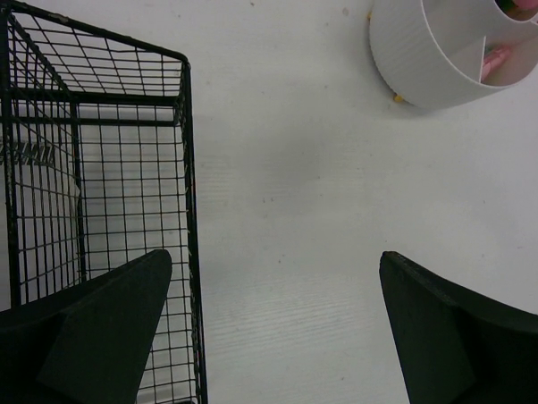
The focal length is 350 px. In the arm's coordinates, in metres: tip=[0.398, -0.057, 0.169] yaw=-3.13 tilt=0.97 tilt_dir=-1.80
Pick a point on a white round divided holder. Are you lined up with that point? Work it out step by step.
White round divided holder: at (427, 44)
Going straight down, the gripper lands at: (217, 246)
Error right in the picture ~ 0.152 m
Error up in the picture ~ 0.162 m
Picture right, in the arm's axes = (cos(yaw), sin(yaw)) = (cos(-3.13), sin(-3.13)) = (-1.000, -0.012)
Picture up, in the arm's axes = (-sin(yaw), cos(yaw)) = (0.012, -1.000)
Move = error right * picture right + error up * picture up = 0.152 * (-1.000, -0.012) + 0.162 * (0.012, -1.000) = (-0.150, -0.164) m
New position = tip + move = (0.398, -0.057) + (-0.150, -0.164) = (0.248, -0.221) m
Distance to move = sqrt((-0.150)**2 + (-0.164)**2) = 0.222 m
Lined up (within 0.02 m)? 0.222 >= 0.02, so no
